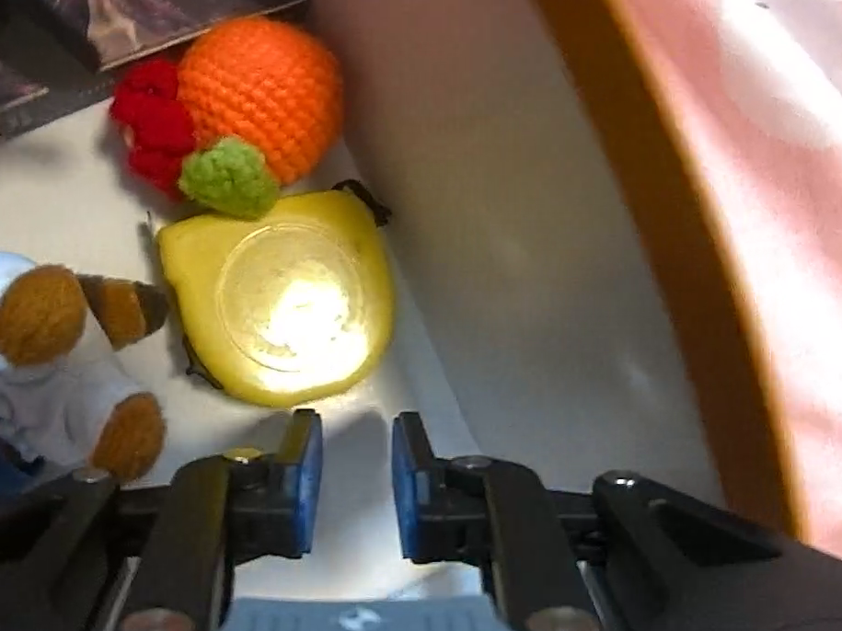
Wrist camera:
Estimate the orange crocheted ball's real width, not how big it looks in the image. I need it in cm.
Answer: 4.8
